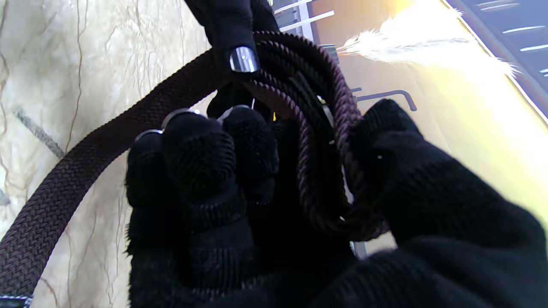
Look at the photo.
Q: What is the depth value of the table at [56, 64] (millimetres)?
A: That's 213 mm.
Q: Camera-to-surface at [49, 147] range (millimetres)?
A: Maybe 199 mm.
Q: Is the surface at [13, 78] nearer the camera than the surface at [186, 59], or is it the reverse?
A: The surface at [13, 78] is closest.
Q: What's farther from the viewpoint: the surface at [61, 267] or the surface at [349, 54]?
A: Farther: the surface at [349, 54]
